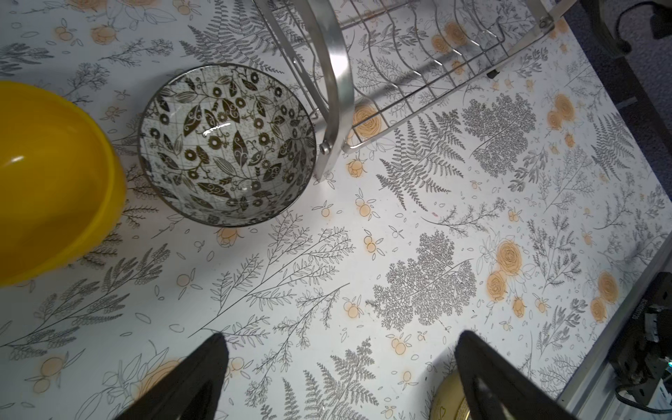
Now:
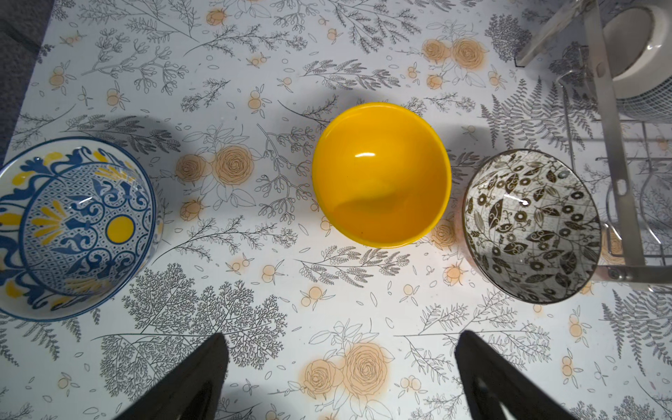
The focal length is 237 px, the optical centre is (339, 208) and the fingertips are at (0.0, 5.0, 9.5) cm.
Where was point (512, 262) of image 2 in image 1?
[273, 187]
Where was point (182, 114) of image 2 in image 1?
out of view
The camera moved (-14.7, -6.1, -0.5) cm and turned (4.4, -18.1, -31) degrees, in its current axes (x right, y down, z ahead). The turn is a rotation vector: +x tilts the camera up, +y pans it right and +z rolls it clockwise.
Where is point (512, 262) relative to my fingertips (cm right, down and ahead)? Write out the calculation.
In image 1: (273, 187)
Lens distortion: small
Corrected for the turn = (273, 187) rotated by (-4.4, 18.1, 31) degrees = (361, 195)
Shift in x = 361 - 512 = -151 px
Pixels from centre = 361 - 339 = 22 px
Depth = (focal length * move right - pixels from centre * move ahead) / shift = (237 * (-14.7) - 22 * (-0.5)) / (-151) = (-3483.9 - (-11)) / (-151) = -3472.9 / (-151) = 23.0 cm
Right of the camera ≈ 16.9 cm
Down from the camera ≈ 4.9 cm
From the fingertips = (right, down, depth) - fingertips = (16.9, 4.9, 23.0) - (0.0, 5.0, 9.5) = (16.9, -0.1, 13.5) cm
If I closed now, would that point be between the fingertips? no
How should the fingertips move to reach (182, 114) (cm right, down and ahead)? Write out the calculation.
In image 1: out of view, so can't triangulate
Estimated depth ≈ 24.2 cm
Right of the camera ≈ -16.1 cm
Down from the camera ≈ -9.1 cm
From the fingertips = (right, down, depth) - fingertips = (-16.1, -9.1, 24.2) - (0.0, 5.0, 9.5) = (-16.1, -14.1, 14.7) cm
If I closed now, would that point be between the fingertips? no
